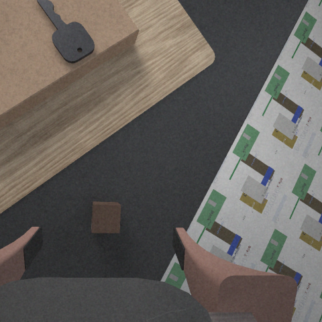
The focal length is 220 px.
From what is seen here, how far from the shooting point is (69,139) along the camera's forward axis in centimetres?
18.2

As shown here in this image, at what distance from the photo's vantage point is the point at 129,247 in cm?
19.2

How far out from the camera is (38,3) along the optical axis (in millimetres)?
162

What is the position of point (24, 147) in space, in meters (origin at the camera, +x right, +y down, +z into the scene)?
(-0.113, -0.011, 0.170)

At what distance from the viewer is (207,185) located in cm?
22.0

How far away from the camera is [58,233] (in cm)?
17.4

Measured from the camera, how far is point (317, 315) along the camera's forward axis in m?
1.078

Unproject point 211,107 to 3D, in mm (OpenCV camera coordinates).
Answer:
(47, -53, 229)

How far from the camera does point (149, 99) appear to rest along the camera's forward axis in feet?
0.682

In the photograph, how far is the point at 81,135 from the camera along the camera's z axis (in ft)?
0.608

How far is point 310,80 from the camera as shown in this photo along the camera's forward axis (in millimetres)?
1173
